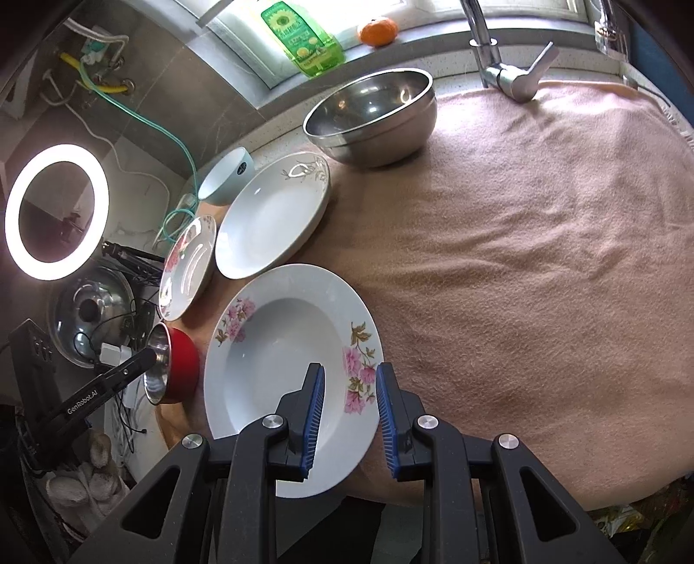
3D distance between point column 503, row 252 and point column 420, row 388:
11.6 cm.
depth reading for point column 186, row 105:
40.0 cm.
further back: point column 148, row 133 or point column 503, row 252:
Point column 148, row 133.
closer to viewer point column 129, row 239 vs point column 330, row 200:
Point column 330, row 200.
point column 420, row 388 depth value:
17.4 cm.
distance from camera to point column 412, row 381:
17.8 cm.
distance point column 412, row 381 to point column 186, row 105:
68.5 cm.
